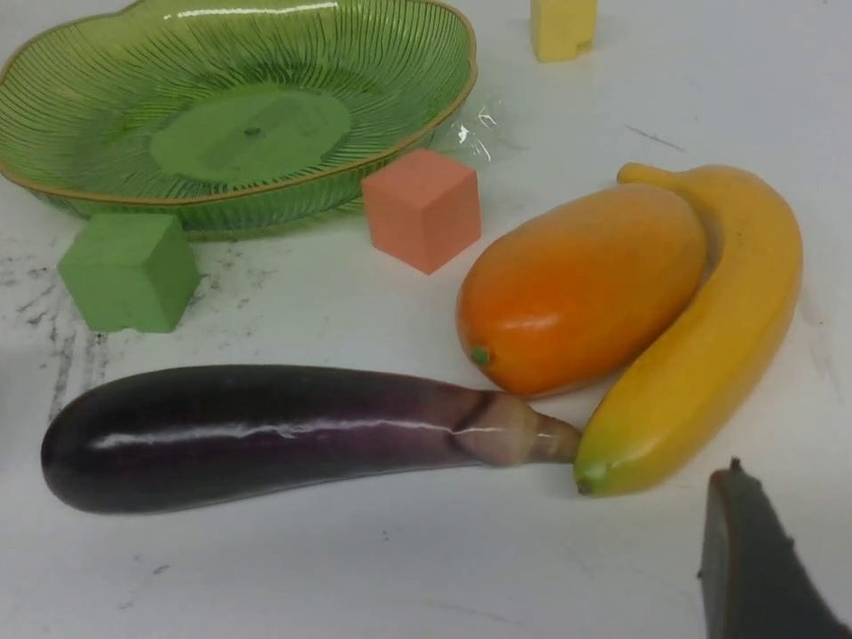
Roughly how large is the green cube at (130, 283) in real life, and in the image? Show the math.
Real span ≈ 4.6 cm
Edges: (130, 214), (130, 328)
Apparent span = 328 - 214 = 114 px
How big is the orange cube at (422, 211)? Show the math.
Real span ≈ 5.4 cm
Edges: (372, 240), (476, 180)
Apparent span = √((476 - 372)² + (240 - 180)²) = 120 px
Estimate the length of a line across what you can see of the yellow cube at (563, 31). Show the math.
Real span ≈ 3.8 cm
Edges: (531, 31), (594, 31)
Apparent span = 594 - 531 = 63 px
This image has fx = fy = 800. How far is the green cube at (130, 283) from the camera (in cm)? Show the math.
Depth = focal length · real span / apparent span = 800 · 4.6 / 114 = 32.3 cm
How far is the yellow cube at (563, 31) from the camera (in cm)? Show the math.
Depth = focal length · real span / apparent span = 800 · 3.8 / 63 = 48.3 cm
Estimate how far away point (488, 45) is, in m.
0.514
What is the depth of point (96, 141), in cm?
42.8
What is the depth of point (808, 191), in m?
0.386
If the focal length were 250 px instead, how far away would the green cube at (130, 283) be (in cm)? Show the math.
Depth = focal length · real span / apparent span = 250 · 4.6 / 114 = 10.1 cm
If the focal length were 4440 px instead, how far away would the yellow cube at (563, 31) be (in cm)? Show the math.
Depth = focal length · real span / apparent span = 4440 · 3.8 / 63 = 267.8 cm
